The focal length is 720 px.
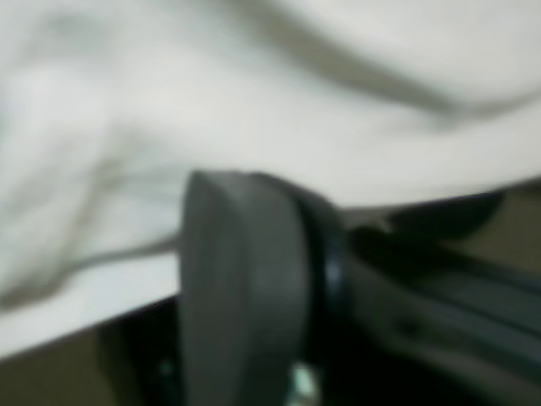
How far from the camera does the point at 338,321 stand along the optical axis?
8.7 centimetres

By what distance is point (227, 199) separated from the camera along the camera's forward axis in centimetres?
9.5

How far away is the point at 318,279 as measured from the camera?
0.088 meters

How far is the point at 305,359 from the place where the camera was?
89mm

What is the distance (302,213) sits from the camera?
0.305ft

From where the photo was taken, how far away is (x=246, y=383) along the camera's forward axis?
88mm

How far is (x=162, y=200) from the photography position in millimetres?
190

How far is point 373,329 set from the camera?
8.6cm
